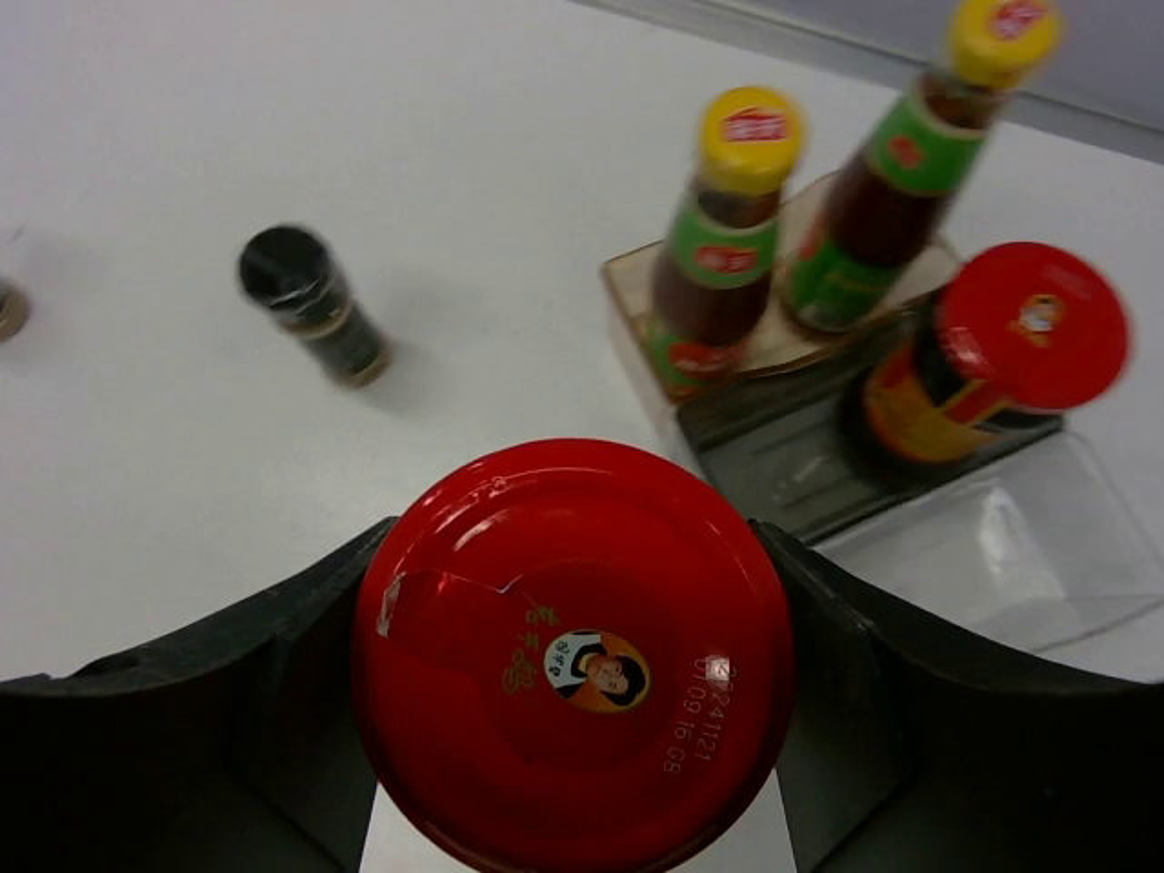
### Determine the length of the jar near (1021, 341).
11.1 centimetres.

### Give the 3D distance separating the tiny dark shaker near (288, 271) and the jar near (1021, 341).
28.5 centimetres.

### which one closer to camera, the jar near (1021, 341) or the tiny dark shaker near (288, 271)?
The jar.

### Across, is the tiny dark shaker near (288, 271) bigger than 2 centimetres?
Yes.

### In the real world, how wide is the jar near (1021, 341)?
5.7 centimetres.

